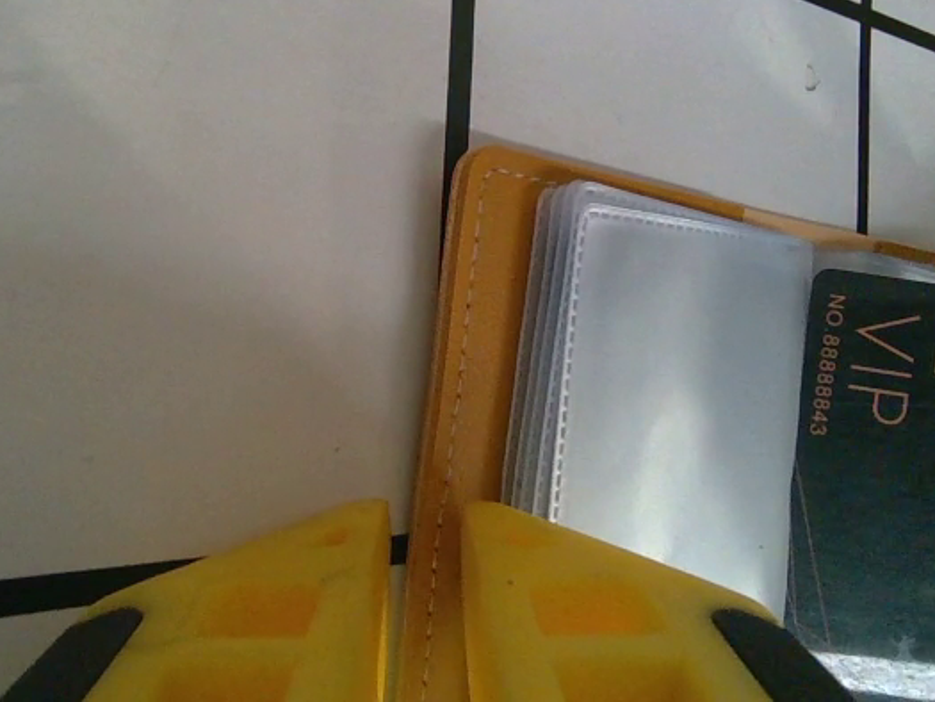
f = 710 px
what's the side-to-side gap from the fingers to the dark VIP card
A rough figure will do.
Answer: right by 8cm
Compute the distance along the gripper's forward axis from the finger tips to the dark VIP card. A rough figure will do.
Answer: 2cm
